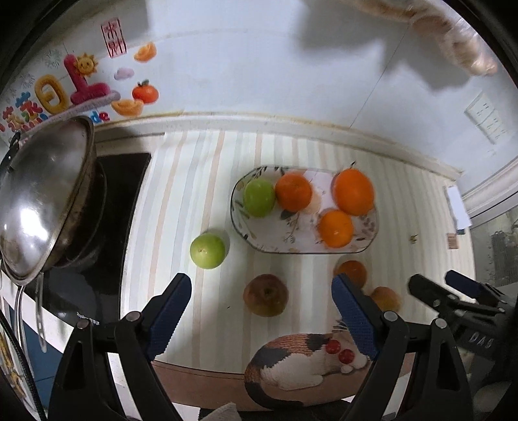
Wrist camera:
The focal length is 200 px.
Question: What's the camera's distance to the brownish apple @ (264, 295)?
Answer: 25.6 cm

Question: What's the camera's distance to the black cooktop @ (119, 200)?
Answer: 32.8 cm

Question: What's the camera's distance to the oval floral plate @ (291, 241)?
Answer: 32.8 cm

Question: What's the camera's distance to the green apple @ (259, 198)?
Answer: 30.1 cm

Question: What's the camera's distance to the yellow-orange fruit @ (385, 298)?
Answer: 27.1 cm

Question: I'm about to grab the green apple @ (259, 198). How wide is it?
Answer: 5.2 cm

